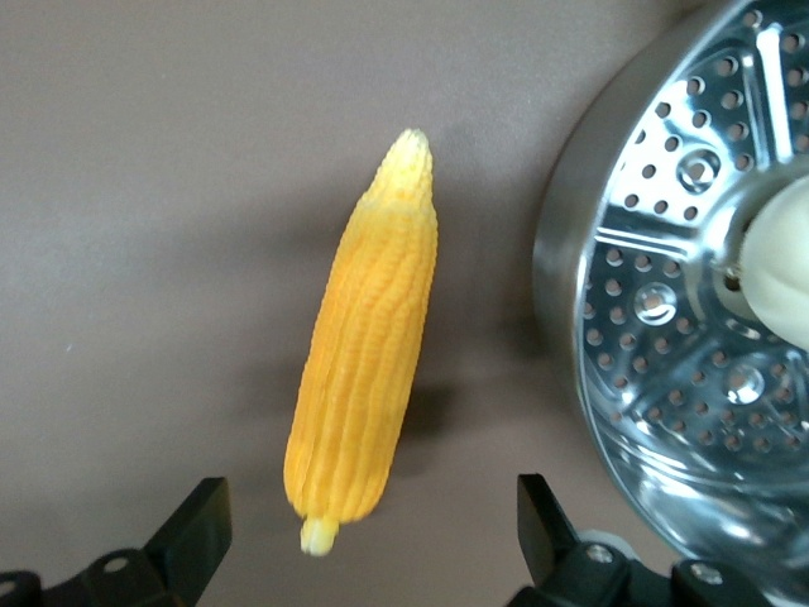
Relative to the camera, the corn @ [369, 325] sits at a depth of 20 centimeters.
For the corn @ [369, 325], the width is 5 centimeters.
